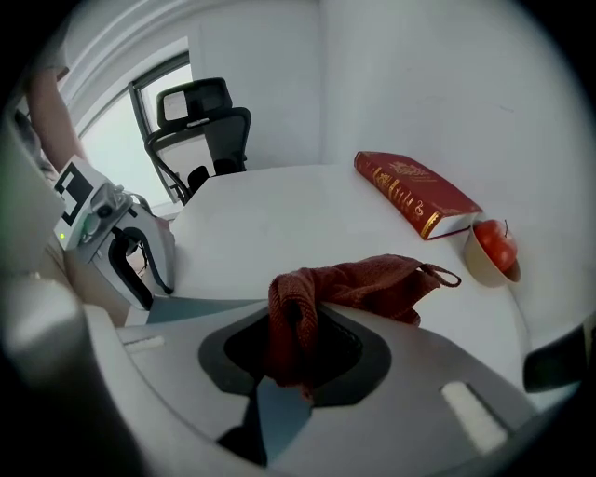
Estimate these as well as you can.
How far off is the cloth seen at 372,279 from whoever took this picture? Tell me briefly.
4.0 in, roughly.
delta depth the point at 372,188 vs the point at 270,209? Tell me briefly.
About 1.6 in further away.
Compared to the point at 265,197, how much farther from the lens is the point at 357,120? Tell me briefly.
About 10.6 in further away.
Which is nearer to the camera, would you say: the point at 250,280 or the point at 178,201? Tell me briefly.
The nearer one is the point at 250,280.
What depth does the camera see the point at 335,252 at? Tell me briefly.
6.8 in or so.
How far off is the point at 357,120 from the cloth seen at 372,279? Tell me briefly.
Straight line: 30.1 in.
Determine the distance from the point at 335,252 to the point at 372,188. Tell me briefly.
8.0 in or so.
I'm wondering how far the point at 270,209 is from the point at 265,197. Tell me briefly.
I'd say 1.7 in.
